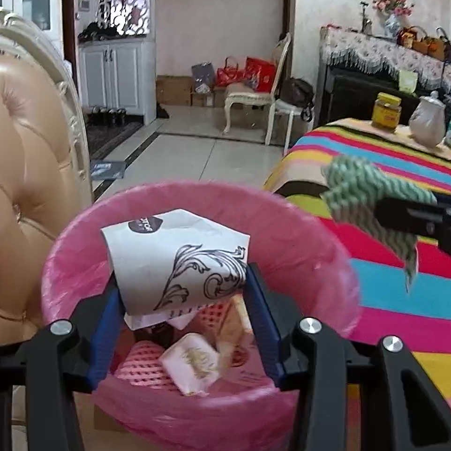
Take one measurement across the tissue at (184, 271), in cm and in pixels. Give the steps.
True span ≈ 4.5 cm
Edge pixels: (169, 211), (195, 310)
Span in pixels = √((195 - 169)² + (310 - 211)²) = 102 px
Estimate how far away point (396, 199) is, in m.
0.13
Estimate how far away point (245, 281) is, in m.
0.11
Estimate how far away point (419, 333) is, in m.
0.17
